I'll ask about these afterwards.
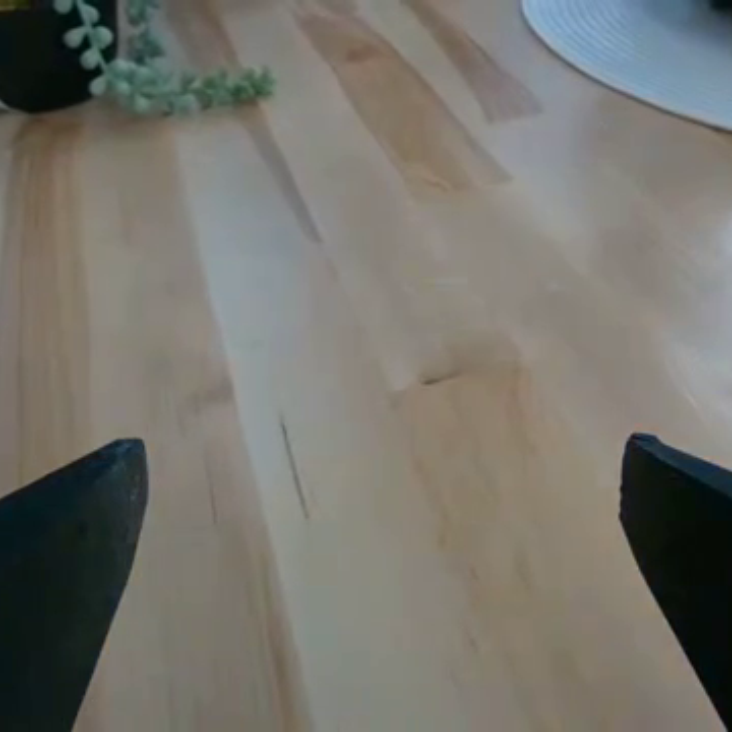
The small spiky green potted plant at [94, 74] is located 0.307 m from the end effector's fingertips.
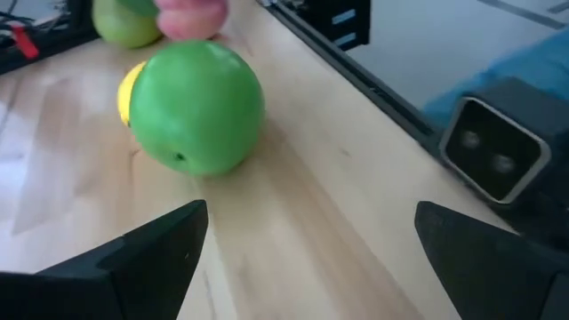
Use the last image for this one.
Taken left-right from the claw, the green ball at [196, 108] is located 0.058 m to the left.
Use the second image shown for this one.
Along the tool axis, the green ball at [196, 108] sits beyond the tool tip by 0.056 m.
